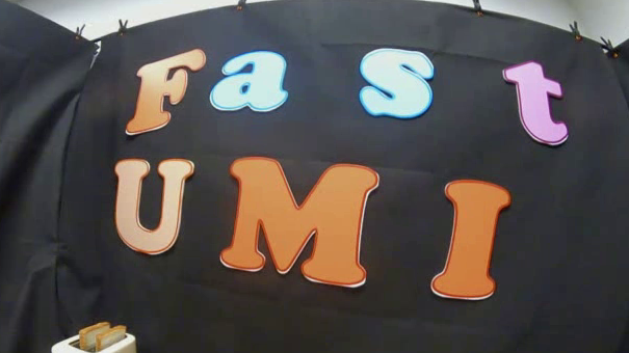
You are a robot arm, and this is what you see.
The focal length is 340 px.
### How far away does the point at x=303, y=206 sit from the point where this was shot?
The camera is 0.754 m from the point at x=303, y=206.

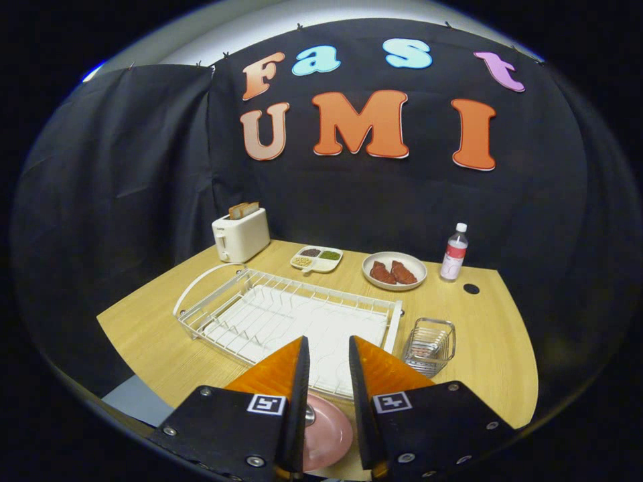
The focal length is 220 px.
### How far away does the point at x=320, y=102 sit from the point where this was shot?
The camera is 0.648 m from the point at x=320, y=102.

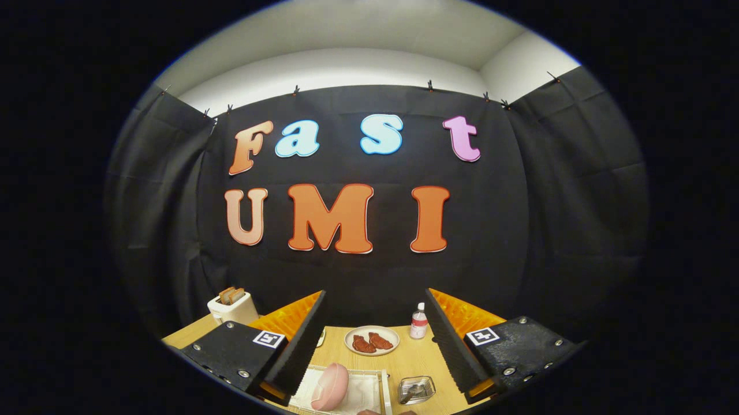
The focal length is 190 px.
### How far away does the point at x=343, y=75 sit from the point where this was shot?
The camera is 0.829 m from the point at x=343, y=75.

